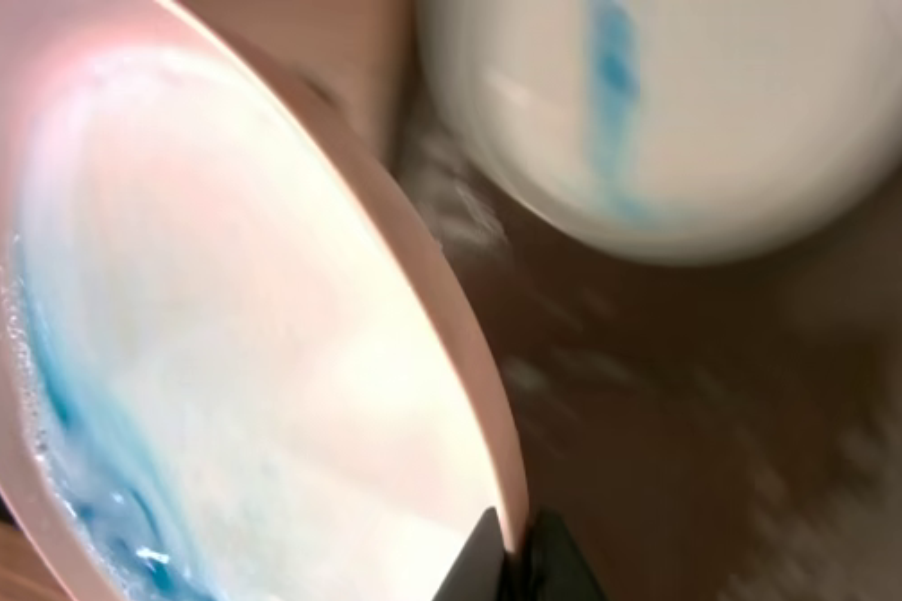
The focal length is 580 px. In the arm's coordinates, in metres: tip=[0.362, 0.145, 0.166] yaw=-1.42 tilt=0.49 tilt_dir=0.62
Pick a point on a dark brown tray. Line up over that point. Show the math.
Dark brown tray: pixel (795, 397)
Spot straight below the gripper: (613, 399)
Gap right in the picture: about 0.076 m
Gap up in the picture: about 0.004 m
Picture right, in the arm's axes = (cos(yaw), sin(yaw)) = (cos(-1.42), sin(-1.42)) = (0.150, -0.989)
Picture up, in the arm's axes = (-sin(yaw), cos(yaw)) = (0.989, 0.150)
Move = gap right * picture right + gap up * picture up = 0.076 * (0.150, -0.989) + 0.004 * (0.989, 0.150) = (0.015, -0.075) m
Target = tip + move = (0.362, 0.145) + (0.015, -0.075) = (0.377, 0.070) m
Distance to move = sqrt(0.015^2 + (-0.075)^2) = 0.076 m
Lined up before moving (within 0.02 m)? 0.076 >= 0.02, so no
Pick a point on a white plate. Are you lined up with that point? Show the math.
White plate: pixel (223, 361)
Spot straight below the gripper: (613, 399)
Gap right in the picture: about -0.081 m
Gap up in the picture: about 0.024 m
Picture right, in the arm's axes = (cos(yaw), sin(yaw)) = (cos(-1.42), sin(-1.42)) = (0.150, -0.989)
Picture up, in the arm's axes = (-sin(yaw), cos(yaw)) = (0.989, 0.150)
Move = gap right * picture right + gap up * picture up = -0.081 * (0.150, -0.989) + 0.024 * (0.989, 0.150) = (0.012, 0.084) m
Target = tip + move = (0.362, 0.145) + (0.012, 0.084) = (0.374, 0.229) m
Distance to move = sqrt(0.012^2 + 0.084^2) = 0.085 m
Lined up (within 0.02 m)? 0.085 >= 0.02, so no
